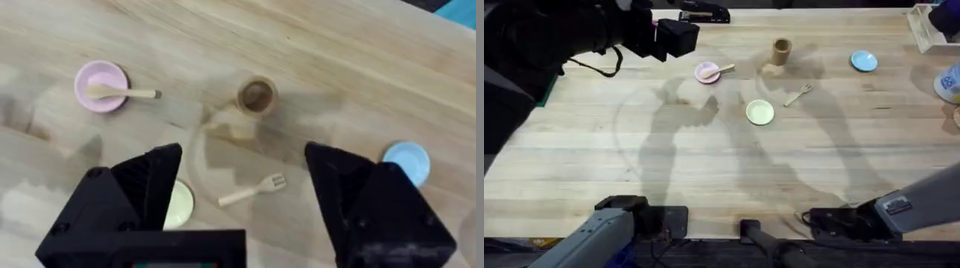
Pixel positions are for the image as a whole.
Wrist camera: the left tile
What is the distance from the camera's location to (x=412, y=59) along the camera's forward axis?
448 mm

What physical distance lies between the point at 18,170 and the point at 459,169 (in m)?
0.718

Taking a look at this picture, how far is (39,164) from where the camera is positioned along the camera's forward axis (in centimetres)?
42.4

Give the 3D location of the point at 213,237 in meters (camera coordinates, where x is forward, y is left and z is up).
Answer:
(0.110, 0.011, -0.043)

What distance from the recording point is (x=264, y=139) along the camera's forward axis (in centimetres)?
44.0

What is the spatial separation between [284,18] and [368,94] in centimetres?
18.4

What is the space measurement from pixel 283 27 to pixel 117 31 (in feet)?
0.858

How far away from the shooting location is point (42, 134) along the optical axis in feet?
1.386

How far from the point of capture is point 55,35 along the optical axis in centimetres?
41.8

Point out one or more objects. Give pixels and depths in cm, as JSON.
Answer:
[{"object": "tan cup", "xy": [257, 95], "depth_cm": 39.9}, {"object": "wooden spoon", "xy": [125, 93], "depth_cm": 41.0}, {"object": "pink plate", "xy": [100, 77], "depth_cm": 42.0}, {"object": "blue plate", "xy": [406, 160], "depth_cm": 44.8}, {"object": "wooden fork", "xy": [253, 192], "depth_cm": 43.8}, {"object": "yellow plate", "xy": [180, 206], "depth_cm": 43.3}]

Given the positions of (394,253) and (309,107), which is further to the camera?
(309,107)

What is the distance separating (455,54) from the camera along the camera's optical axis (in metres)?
0.451

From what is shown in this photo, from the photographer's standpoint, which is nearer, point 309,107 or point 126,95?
point 126,95

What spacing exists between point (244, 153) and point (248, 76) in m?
0.122

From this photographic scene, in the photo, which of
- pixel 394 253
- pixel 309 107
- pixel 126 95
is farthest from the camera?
pixel 309 107

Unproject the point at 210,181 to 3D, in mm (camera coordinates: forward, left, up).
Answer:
(438, 50, -84)

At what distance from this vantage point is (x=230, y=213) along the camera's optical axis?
1.448ft

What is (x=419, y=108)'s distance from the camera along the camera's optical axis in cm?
45.2
